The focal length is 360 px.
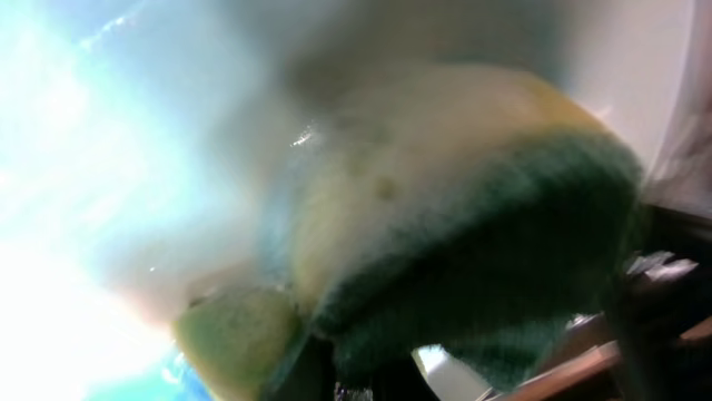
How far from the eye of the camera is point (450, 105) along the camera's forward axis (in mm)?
88

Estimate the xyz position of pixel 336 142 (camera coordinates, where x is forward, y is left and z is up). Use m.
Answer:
(0.086, 0.005, 0.014)

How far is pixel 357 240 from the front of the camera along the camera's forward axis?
84mm

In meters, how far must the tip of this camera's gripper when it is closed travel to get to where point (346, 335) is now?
0.015

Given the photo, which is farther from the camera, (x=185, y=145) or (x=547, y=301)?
(x=547, y=301)

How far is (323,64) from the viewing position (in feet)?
0.259

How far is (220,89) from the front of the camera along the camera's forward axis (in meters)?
0.069

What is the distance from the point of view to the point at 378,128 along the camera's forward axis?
0.086 m

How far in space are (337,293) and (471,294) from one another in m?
0.033

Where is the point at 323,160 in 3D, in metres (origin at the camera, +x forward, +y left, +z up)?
(0.086, 0.008, 0.010)

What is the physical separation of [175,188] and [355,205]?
0.039 metres

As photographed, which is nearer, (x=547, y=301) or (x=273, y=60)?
(x=273, y=60)

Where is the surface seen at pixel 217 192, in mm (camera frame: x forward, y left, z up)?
(80, 31, 2)

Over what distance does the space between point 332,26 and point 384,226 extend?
0.146 ft

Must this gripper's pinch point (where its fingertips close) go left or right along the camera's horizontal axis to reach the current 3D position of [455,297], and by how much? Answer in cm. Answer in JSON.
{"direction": "right", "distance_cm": 2.5}

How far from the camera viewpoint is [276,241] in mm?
90

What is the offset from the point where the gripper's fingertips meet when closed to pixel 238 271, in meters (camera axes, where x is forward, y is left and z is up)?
(-0.003, 0.029, 0.016)

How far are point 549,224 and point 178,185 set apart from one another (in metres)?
0.087

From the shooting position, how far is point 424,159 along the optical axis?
0.083 m

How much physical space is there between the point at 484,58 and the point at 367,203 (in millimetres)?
50

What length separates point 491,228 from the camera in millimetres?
86

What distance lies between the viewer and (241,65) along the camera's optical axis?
0.226 feet

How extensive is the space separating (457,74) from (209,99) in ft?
0.197
